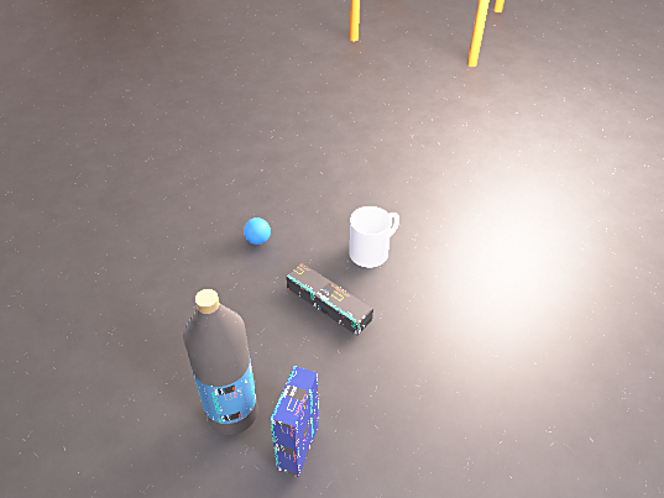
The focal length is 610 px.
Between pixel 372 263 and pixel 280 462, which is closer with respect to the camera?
pixel 280 462

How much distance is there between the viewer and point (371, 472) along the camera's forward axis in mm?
983

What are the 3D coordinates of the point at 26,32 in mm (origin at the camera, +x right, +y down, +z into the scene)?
(-956, -677, 1933)

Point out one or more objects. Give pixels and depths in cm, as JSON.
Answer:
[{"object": "ball", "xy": [256, 231], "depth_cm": 128.1}, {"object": "box", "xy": [296, 420], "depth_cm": 85.9}, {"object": "mug", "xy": [371, 244], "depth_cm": 122.7}, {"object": "bottle", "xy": [221, 365], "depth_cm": 87.3}]

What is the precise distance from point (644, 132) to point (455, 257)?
72.3 cm

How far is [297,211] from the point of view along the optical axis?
4.566ft

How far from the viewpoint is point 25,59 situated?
1.823 meters

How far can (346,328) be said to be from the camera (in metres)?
1.171

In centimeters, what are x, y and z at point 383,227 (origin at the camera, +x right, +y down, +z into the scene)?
(10.9, -4.4, 128.5)

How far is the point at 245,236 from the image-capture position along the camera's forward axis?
1297mm

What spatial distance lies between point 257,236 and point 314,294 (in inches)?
7.70

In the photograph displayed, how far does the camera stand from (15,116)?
1.629 meters

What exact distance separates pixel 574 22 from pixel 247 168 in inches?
49.96

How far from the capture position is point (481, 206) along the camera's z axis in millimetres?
1408

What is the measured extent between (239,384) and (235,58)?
120.6 cm

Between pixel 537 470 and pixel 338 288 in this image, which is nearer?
pixel 537 470

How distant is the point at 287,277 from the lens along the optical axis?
1212mm
